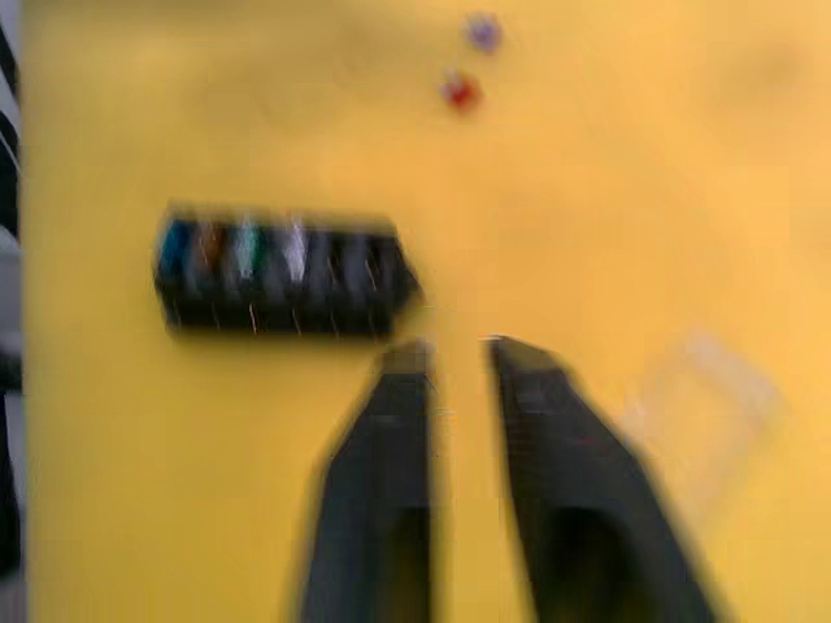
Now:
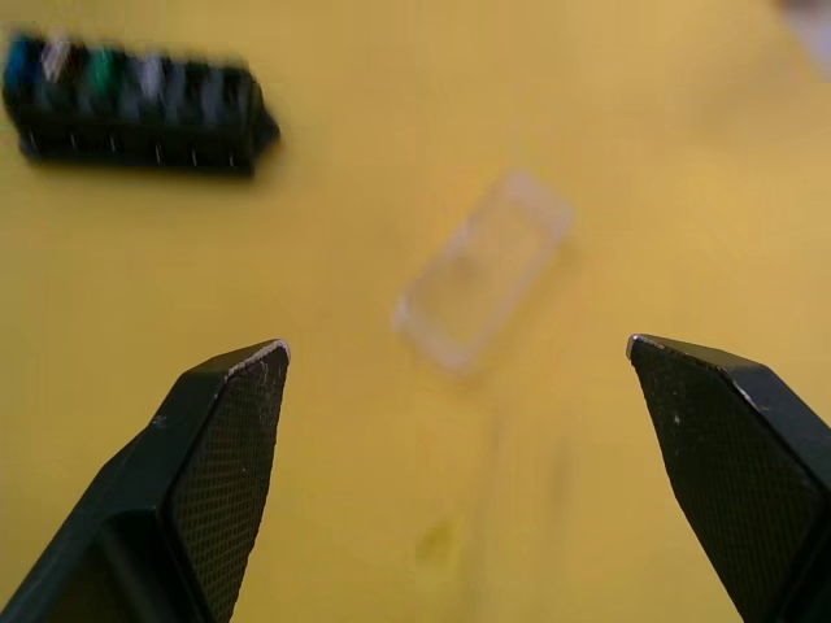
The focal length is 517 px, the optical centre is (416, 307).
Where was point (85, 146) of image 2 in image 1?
[227, 321]
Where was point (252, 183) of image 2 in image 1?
[392, 346]
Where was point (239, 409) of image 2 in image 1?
on the gripper
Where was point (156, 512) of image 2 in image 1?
on the gripper
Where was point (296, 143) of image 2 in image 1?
[436, 297]
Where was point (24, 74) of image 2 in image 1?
[176, 258]
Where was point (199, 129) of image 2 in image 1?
[343, 303]
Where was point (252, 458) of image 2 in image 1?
on the gripper
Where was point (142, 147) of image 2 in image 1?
[283, 320]
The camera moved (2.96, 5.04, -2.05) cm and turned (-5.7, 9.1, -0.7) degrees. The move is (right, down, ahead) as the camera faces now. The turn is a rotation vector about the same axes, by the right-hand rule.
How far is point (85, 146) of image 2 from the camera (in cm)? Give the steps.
Same point in image 1: (227, 321)
Lens distortion: small
With the camera's turn undone = (227, 321) rotated by (5.7, -9.1, 0.7) degrees = (127, 265)
Shift in y = 265 - 146 = 119 px
Pixels from centre = 265 - 307 = -42 px
Depth = (focal length * move down - pixels from centre * move ahead) / shift = (517 * 5.04 - (-42) * (-2.05)) / 119 = (2605.68 - 86.1) / 119 = 2519.58 / 119 = 21.2 cm
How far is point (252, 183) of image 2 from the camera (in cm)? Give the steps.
Same point in image 1: (392, 346)
Lens distortion: small
With the camera's turn undone = (392, 346) rotated by (5.7, -9.1, 0.7) degrees = (308, 294)
Shift in y = 294 - 183 = 111 px
Pixels from centre = 294 - 307 = -13 px
Depth = (focal length * move down - pixels from centre * move ahead) / shift = (517 * 5.04 - (-13) * (-2.05)) / 111 = (2605.68 - 26.65) / 111 = 2579.03 / 111 = 23.2 cm
